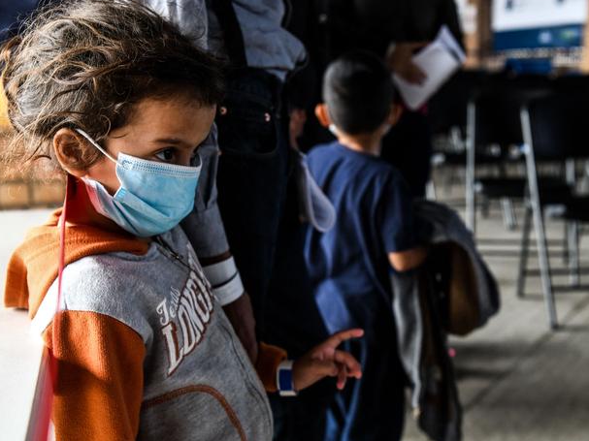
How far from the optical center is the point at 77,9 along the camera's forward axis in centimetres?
74

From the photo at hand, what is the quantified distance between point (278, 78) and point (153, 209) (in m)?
0.42

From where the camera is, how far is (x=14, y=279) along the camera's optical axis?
77 centimetres

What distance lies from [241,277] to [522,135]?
302 centimetres

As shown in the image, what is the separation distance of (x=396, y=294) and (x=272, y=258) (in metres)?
0.58

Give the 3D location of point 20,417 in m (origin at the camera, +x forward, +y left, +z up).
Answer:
(0.51, 0.22, -0.16)

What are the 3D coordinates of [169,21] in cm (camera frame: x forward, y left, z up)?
(82, 16, 25)

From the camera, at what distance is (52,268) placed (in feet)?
2.14

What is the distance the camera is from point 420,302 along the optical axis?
159 cm

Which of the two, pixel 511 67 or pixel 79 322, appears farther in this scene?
pixel 511 67

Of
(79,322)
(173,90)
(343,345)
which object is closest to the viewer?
(79,322)

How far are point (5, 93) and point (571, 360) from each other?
7.61 ft

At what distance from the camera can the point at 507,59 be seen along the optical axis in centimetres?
1023

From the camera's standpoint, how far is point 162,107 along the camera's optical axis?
704mm

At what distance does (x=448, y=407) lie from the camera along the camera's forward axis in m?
1.64

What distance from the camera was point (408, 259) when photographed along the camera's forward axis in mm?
1541

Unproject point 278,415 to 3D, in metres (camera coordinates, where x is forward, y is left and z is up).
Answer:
(1.25, 0.03, -0.38)

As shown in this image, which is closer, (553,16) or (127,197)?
(127,197)

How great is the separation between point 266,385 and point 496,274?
2.82 m

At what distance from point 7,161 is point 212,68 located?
0.86 ft

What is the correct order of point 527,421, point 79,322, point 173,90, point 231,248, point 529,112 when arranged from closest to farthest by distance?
point 79,322 < point 173,90 < point 231,248 < point 527,421 < point 529,112

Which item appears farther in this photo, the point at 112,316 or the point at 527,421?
the point at 527,421

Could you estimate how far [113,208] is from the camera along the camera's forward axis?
0.71 metres
